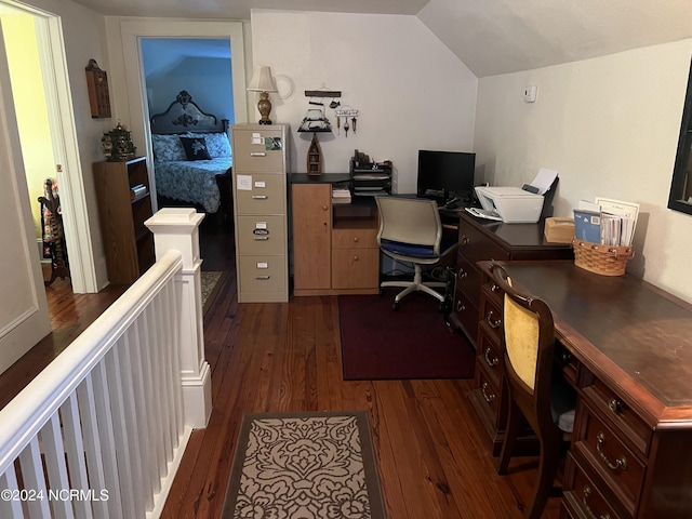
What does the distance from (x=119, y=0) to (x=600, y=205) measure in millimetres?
3527

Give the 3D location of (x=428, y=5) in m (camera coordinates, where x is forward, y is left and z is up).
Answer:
(3.61, -0.58, 1.78)

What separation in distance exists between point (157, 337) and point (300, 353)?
1404 millimetres

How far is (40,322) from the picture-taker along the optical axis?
323cm

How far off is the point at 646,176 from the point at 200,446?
219cm

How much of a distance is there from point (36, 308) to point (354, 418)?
215 centimetres

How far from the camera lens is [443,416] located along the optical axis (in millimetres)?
2475

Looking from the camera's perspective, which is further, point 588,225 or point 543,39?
point 543,39

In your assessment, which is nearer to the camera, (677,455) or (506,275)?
(677,455)

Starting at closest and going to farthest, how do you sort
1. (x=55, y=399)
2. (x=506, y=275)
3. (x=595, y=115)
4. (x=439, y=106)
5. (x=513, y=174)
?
1. (x=55, y=399)
2. (x=506, y=275)
3. (x=595, y=115)
4. (x=513, y=174)
5. (x=439, y=106)

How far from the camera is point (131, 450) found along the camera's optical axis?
5.13 feet

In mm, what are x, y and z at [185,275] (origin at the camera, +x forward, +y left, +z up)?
(2096, 656, -64)

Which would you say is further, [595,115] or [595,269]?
[595,115]

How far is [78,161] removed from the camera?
3.79m

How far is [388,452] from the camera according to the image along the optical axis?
7.29ft

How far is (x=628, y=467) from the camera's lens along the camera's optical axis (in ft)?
4.19

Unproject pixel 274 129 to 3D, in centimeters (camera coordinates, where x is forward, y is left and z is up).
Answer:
(363, 51, 92)

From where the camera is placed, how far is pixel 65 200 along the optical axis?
3.85m

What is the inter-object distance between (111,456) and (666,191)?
2.10 metres

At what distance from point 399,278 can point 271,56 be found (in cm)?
208

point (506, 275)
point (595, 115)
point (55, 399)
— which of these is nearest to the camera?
point (55, 399)

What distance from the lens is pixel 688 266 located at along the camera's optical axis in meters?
1.85

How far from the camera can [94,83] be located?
13.0 ft
